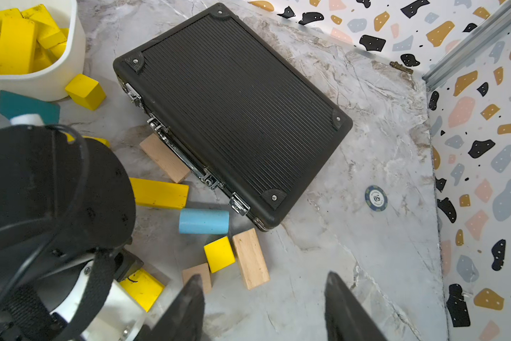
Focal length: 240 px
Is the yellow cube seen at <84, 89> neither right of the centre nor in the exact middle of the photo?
yes
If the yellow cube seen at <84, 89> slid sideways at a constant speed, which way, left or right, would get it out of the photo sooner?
left
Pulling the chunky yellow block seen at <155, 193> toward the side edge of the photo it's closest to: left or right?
left
